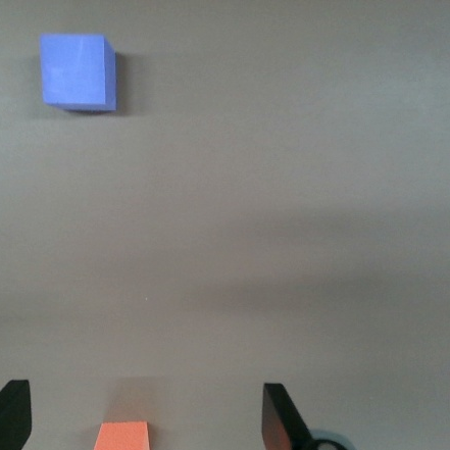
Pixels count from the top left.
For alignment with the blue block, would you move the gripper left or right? Left.
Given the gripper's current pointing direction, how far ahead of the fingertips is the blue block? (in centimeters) 22.6 cm.
